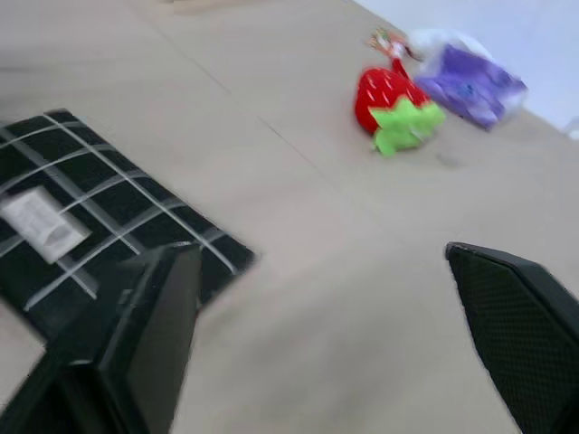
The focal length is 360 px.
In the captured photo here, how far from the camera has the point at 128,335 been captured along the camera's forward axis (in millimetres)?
57

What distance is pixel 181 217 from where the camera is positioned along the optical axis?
257mm

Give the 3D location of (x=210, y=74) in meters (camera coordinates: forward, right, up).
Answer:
(0.400, -0.084, 0.160)

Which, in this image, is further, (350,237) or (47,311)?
(350,237)

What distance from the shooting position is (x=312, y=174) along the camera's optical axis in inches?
12.93

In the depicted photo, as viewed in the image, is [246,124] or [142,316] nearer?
[142,316]

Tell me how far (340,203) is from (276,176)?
6.1 centimetres

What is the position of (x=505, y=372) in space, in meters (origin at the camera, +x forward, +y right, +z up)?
(0.075, 0.047, -0.033)

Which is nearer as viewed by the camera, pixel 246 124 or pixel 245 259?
pixel 245 259

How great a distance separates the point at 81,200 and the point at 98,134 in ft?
0.292

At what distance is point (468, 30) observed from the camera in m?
0.511

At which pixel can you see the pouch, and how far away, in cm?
[45, 224], 22.7 cm

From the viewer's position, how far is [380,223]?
306 millimetres

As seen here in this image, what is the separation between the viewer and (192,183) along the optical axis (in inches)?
11.40

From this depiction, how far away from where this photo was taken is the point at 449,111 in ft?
1.498

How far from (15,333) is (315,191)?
23.1cm

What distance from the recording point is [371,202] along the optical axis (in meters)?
0.321

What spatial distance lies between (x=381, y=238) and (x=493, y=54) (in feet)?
1.281
